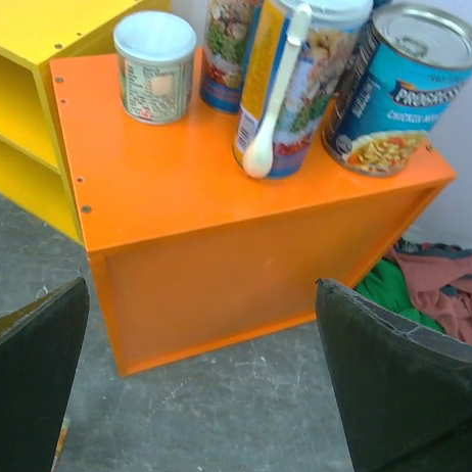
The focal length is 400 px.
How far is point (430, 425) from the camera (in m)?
0.073
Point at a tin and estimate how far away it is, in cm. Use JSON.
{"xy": [231, 22], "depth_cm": 31.5}
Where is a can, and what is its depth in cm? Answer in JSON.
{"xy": [420, 51], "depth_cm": 28.3}
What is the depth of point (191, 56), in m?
0.328
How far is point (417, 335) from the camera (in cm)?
9.0
